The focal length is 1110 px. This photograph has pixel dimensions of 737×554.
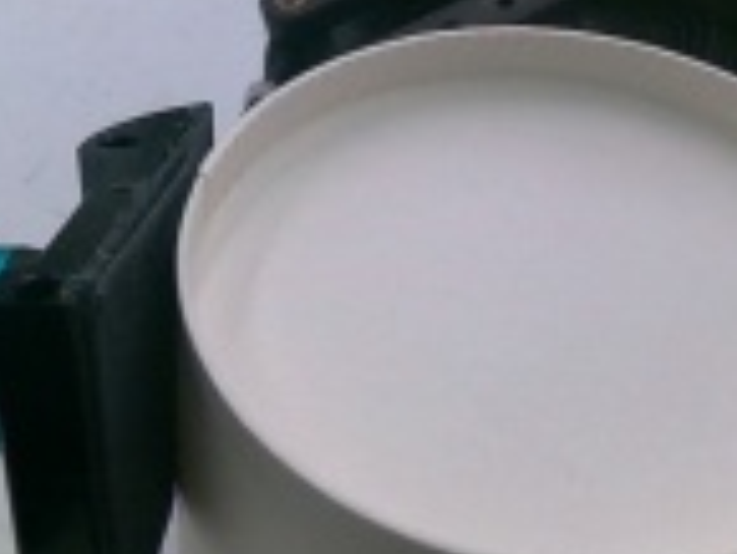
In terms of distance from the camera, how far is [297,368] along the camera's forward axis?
0.269ft

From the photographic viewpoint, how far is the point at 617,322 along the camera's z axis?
84 mm

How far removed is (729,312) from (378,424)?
29mm

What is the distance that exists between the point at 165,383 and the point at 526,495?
1.19 inches

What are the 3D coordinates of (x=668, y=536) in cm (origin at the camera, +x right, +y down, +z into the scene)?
(2.0, 1.7, 7.3)

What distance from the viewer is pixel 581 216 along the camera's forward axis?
0.301 ft

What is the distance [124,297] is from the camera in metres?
0.081

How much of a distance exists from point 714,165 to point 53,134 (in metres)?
0.314

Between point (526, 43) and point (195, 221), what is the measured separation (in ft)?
0.122

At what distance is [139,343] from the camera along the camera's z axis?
8.4 centimetres

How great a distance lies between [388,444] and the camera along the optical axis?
0.078 meters

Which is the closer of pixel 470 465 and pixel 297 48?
pixel 470 465

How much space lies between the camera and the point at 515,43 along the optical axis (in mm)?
103

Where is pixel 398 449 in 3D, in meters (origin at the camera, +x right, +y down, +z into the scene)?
(0.002, 0.012, 0.078)

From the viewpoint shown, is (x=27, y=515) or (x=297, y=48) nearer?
(x=27, y=515)

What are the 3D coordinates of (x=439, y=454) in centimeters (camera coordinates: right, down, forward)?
(0.5, 1.2, 7.7)

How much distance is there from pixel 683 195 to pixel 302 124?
3.4 centimetres

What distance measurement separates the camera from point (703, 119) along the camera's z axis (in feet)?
0.327

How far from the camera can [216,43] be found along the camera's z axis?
17.32 inches
